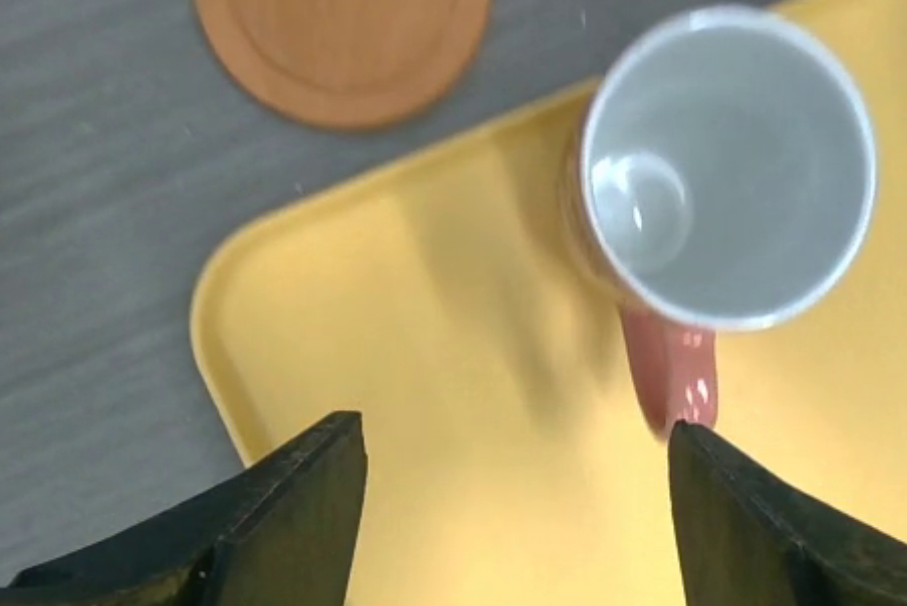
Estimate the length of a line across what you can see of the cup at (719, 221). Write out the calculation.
Actual span ≈ 6.5 cm
Edges: (589, 107), (813, 303)
Apparent span = √((813 - 589)² + (303 - 107)²) = 298 px
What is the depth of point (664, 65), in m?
0.175
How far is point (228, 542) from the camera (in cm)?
8.5
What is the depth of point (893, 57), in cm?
26.8
